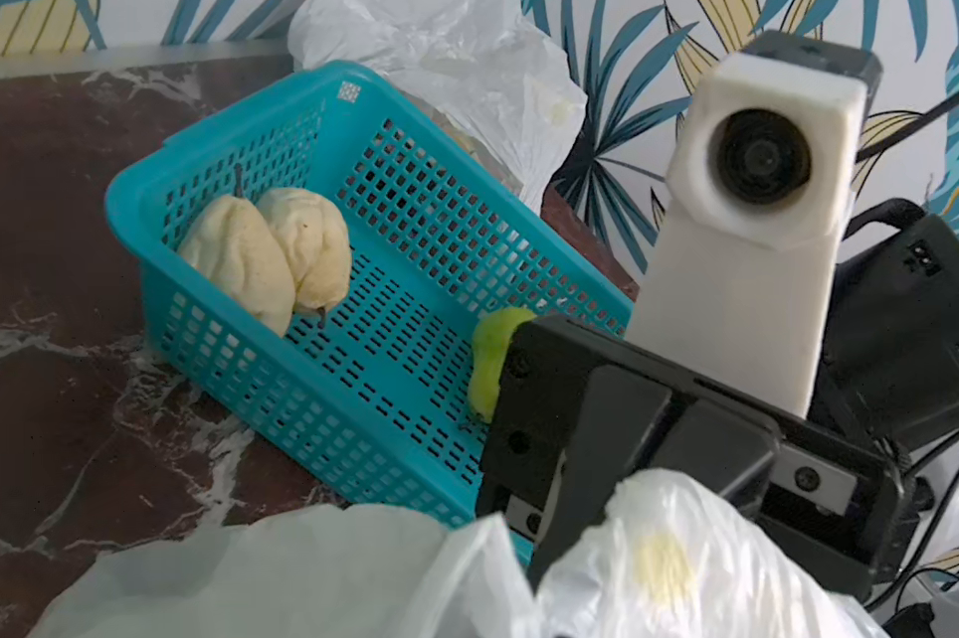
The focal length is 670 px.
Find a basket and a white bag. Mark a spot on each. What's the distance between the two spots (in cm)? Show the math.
Basket: pixel (350, 359), depth ≈ 47.3 cm
White bag: pixel (417, 7), depth ≈ 66.1 cm
Difference across the image ≈ 30.6 cm
Depth difference = 66.1 − 47.3 = 18.8 cm
Straight-line distance = √(difference across the image² + depth difference²) = √(30.6² + 18.8²) = 35.9 cm
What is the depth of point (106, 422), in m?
0.355
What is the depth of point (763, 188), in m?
0.145
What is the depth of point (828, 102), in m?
0.131
